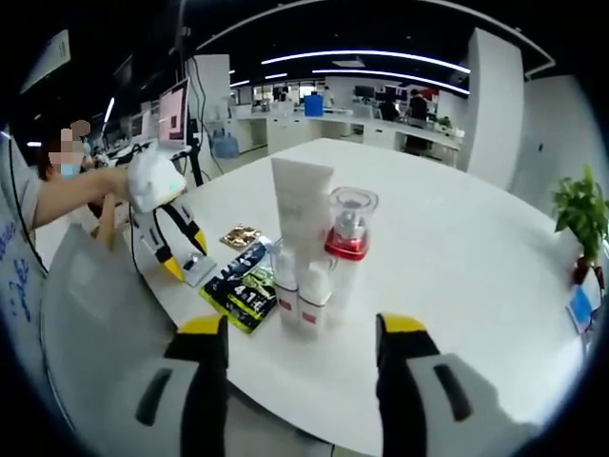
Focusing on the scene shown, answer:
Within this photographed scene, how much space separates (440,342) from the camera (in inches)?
7.24

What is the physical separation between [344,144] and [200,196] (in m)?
0.825

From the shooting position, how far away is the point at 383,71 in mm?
3657

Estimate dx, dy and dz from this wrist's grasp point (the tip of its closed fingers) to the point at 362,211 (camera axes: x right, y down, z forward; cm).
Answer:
(3.3, -6.7, 1.8)

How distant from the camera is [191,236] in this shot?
296mm

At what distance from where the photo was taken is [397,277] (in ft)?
0.933

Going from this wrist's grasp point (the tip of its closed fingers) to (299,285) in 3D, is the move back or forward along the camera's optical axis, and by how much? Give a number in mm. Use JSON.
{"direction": "forward", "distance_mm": 43}

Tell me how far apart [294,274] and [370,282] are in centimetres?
16.1

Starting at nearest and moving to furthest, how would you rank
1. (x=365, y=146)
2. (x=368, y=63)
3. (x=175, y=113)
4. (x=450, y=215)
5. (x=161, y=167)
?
(x=161, y=167) → (x=450, y=215) → (x=175, y=113) → (x=365, y=146) → (x=368, y=63)

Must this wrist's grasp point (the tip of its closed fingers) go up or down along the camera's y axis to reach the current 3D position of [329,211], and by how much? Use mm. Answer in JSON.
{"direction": "up", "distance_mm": 68}

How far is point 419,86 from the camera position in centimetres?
341.1

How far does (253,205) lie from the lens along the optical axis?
0.478m

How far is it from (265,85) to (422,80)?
4247mm

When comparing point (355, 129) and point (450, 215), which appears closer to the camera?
point (450, 215)

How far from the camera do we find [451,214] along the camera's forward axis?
43.5 centimetres

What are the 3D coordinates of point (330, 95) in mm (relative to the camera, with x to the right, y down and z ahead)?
(762, -3564, 4550)

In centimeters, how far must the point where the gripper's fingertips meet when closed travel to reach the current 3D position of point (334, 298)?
7.3

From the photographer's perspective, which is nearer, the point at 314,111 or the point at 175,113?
the point at 175,113

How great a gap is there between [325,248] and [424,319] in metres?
0.191

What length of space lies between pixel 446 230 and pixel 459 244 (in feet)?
0.160

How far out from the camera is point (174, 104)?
0.496 metres

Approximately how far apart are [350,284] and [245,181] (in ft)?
1.710

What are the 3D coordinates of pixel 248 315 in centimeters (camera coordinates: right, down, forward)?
(-7.0, 11.5, 23.7)

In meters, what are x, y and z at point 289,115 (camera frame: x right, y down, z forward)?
(-0.191, -1.662, 2.656)

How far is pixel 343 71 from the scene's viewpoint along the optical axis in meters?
4.088

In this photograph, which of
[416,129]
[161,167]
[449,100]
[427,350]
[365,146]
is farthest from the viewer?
[449,100]

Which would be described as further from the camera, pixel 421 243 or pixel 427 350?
pixel 421 243
